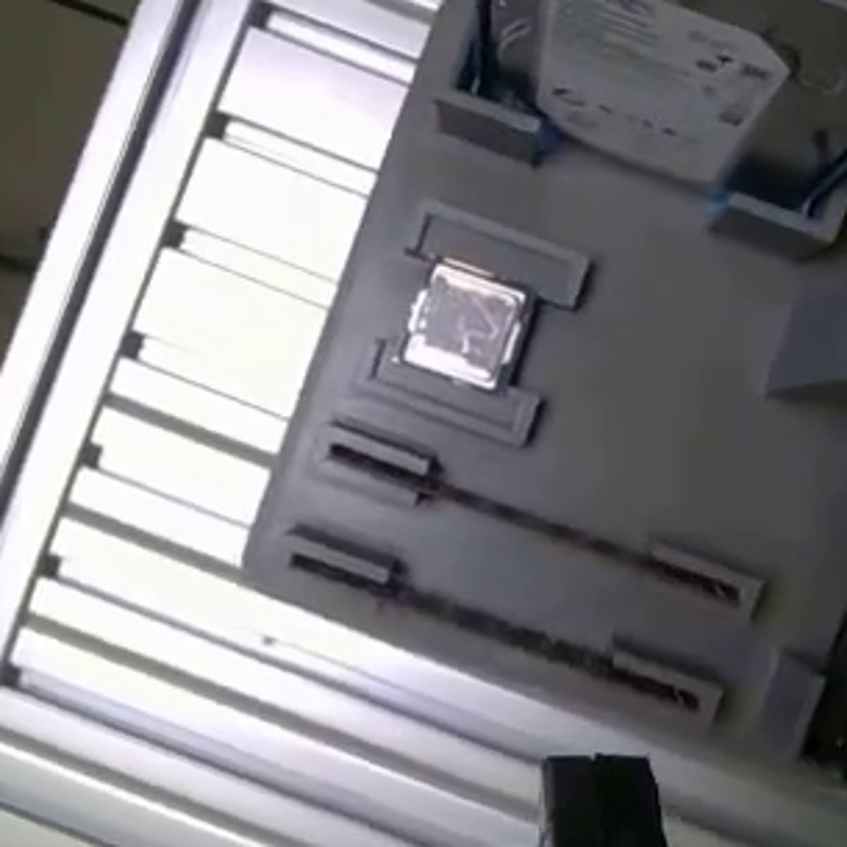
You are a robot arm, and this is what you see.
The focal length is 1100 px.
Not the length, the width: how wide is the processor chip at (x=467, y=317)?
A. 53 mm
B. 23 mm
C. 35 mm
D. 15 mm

C

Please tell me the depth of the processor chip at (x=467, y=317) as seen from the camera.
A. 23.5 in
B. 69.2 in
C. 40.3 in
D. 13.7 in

D

